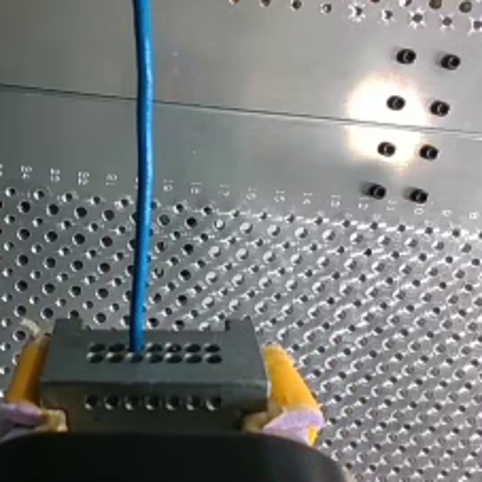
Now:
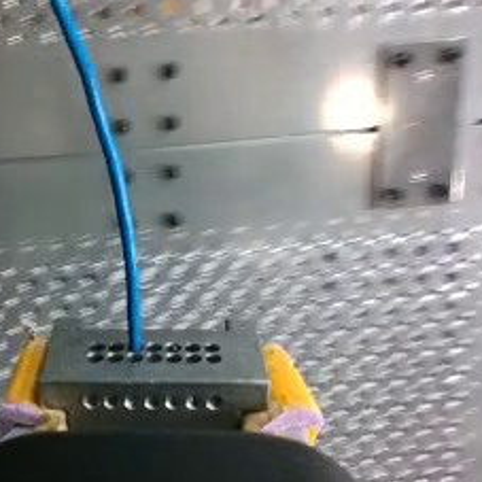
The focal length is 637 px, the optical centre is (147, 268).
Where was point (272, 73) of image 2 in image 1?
out of view
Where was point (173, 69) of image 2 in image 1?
[460, 60]
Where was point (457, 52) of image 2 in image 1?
out of view
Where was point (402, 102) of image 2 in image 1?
out of view
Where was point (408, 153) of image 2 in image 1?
out of view
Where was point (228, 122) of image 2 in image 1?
out of view
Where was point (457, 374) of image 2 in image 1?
out of view
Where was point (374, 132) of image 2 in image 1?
out of view
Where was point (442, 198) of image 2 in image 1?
out of view
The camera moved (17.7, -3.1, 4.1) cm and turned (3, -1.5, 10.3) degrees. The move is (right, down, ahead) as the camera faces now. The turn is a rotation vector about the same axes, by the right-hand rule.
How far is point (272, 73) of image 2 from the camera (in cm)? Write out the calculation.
Same point in image 1: out of view, so can't triangulate
Depth by eye ≈ 38.8 cm
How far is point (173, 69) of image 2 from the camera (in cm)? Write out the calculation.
Same point in image 1: (460, 60)
Lens distortion: small
With the camera's turn undone = (460, 60) rotated by (-3, 1.5, -10.3) degrees = (436, 40)
Parallax in x = 436 − 173 = 263 px
Pixels from centre = 436 − 147 = 289 px
Depth = (focal length × move right − pixels from centre × move ahead) ÷ parallax = (637 × 17.7 − 289 × 4.1) ÷ 263 = (11274.9 − 1184.9) ÷ 263 = 10090 ÷ 263 = 38.4 cm
